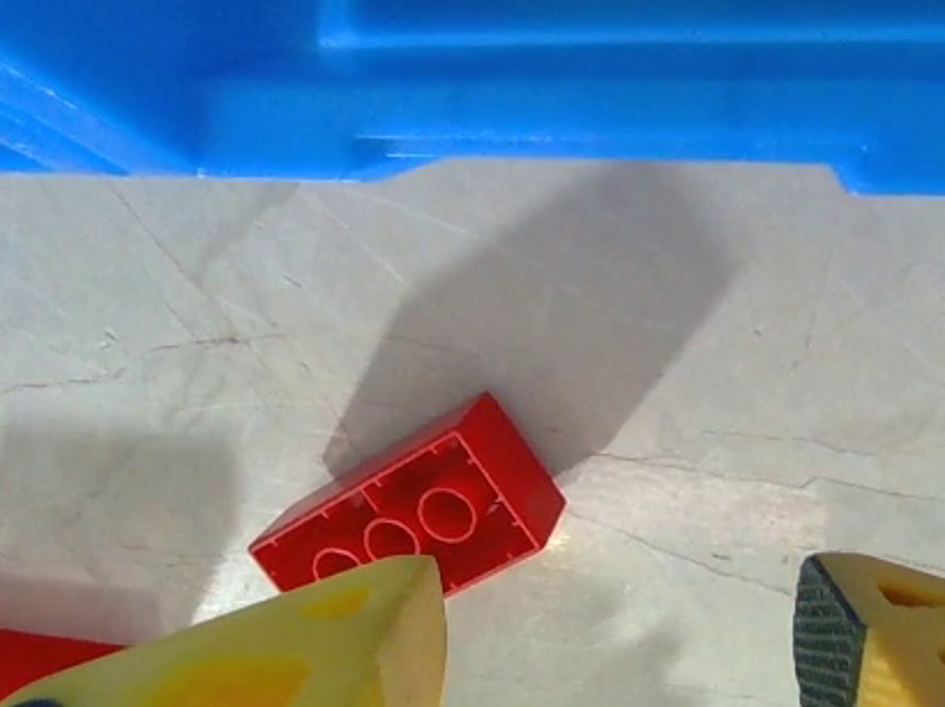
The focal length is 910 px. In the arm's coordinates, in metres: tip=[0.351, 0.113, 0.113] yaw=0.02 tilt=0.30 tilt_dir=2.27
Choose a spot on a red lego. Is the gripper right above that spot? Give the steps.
Red lego: pixel (411, 510)
Spot straight below the gripper: (709, 321)
Error right in the image ~ -0.062 m
Error up in the image ~ -0.041 m
Image right, in the arm's axes = (cos(yaw), sin(yaw)) = (cos(0.02), sin(0.02)) = (1.000, 0.020)
Image up, in the arm's axes = (-sin(yaw), cos(yaw)) = (-0.020, 1.000)
Move = error right * image right + error up * image up = -0.062 * (1.000, 0.020) + (-0.041) * (-0.020, 1.000) = (-0.061, -0.042) m
Target = tip + move = (0.351, 0.113) + (-0.061, -0.042) = (0.290, 0.071) m
Distance to move = sqrt((-0.061)**2 + (-0.042)**2) = 0.074 m
Lined up (within 0.02 m)? 0.074 >= 0.02, so no
